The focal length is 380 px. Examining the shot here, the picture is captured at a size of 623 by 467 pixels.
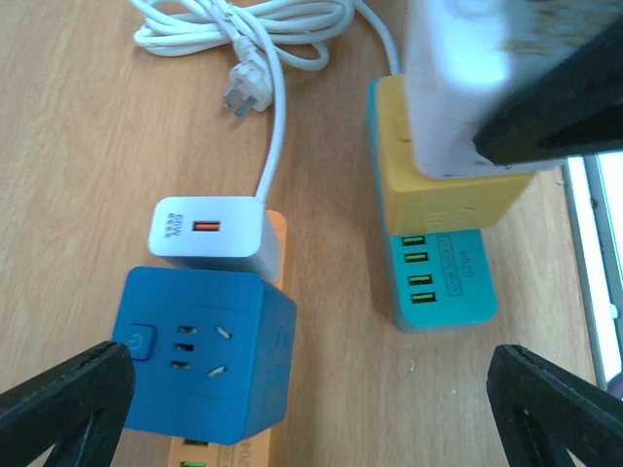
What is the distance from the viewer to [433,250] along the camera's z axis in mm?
205

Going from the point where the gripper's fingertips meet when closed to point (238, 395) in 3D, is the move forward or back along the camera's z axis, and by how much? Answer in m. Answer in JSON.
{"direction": "forward", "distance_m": 0.035}

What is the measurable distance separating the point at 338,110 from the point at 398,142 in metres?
0.125

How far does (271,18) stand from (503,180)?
0.232 meters

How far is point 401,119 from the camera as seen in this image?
6.54 inches

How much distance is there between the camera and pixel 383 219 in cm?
24.2

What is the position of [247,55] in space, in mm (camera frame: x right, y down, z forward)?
(-43, -124, 270)

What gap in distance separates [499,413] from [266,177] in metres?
0.192

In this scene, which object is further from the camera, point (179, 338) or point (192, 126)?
point (192, 126)

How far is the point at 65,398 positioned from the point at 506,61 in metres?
0.123

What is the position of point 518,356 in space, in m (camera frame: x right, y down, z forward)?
(0.046, 0.028, 0.083)

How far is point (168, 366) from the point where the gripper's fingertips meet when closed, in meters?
0.068

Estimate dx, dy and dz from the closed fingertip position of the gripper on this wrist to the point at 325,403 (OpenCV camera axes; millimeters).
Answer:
(9, 63, 116)

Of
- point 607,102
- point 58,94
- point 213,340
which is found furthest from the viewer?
point 58,94

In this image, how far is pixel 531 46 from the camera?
0.092 metres

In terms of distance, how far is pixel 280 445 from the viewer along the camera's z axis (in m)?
0.207

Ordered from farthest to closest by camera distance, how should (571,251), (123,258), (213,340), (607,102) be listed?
(123,258) > (571,251) > (213,340) > (607,102)

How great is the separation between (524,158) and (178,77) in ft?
0.894

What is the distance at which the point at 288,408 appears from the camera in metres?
0.213

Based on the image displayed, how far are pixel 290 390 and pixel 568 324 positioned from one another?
0.161 m

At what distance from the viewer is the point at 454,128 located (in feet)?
0.381

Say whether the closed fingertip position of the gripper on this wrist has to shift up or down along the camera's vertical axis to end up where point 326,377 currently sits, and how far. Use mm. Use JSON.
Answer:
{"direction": "down", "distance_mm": 50}

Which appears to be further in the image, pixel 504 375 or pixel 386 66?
pixel 386 66

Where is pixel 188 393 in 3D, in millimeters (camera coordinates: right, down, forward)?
(-42, 57, 133)

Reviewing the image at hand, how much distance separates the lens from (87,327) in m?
0.241

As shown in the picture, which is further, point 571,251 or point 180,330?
point 571,251

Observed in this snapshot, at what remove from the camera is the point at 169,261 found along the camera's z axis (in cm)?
17.1
